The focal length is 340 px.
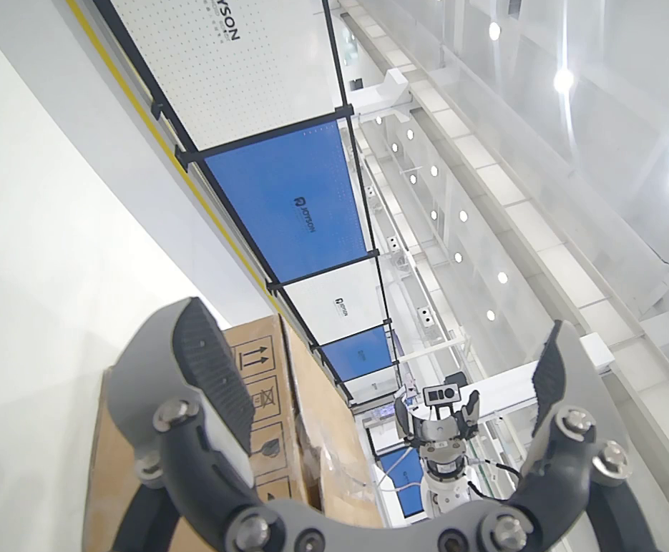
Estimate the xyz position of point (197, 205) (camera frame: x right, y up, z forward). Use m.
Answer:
(-0.916, 0.470, 2.461)

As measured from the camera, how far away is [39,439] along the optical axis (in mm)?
237

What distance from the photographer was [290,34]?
2.008 meters

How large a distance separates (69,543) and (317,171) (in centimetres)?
262.5

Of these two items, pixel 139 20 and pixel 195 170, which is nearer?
pixel 139 20

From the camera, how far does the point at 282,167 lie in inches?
102.19

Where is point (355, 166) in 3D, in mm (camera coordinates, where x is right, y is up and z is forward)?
(170, 836, 2692)

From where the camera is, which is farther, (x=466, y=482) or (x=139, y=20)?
(x=139, y=20)

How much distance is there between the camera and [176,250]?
1965 mm

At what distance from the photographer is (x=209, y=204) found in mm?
2685

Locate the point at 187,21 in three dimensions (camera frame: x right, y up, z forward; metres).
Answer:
(-0.756, 1.301, 1.896)

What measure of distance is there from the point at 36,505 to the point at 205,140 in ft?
8.068

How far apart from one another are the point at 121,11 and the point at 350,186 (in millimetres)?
1651

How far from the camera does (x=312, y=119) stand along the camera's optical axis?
2366mm

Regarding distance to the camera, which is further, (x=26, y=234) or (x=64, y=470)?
(x=26, y=234)

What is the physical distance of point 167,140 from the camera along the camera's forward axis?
2.328m

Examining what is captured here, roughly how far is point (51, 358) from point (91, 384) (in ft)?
0.131

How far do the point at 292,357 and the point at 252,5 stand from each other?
2.203m

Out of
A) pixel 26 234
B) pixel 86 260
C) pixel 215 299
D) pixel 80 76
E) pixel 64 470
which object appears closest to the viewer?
pixel 64 470

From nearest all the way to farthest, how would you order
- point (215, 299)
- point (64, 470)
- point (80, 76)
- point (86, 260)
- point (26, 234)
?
point (64, 470), point (26, 234), point (86, 260), point (80, 76), point (215, 299)

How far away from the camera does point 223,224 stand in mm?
2835

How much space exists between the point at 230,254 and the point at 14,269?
258.5 centimetres

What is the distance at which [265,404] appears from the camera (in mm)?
245
